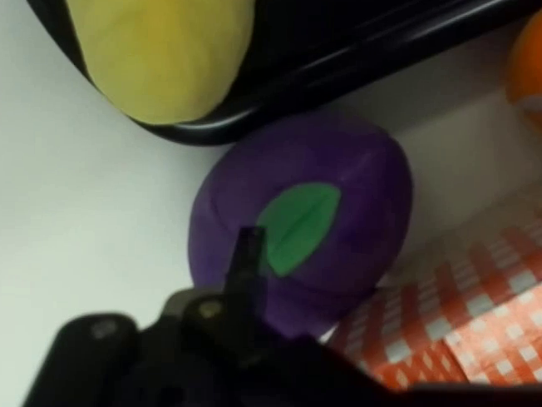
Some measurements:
deeper object, point (97, 141) vs the purple ball at (307, 201): point (97, 141)
camera range to point (291, 230) (inches): 6.9
depth to point (285, 221) (inches): 6.9
point (275, 219) camera depth (inches): 7.0
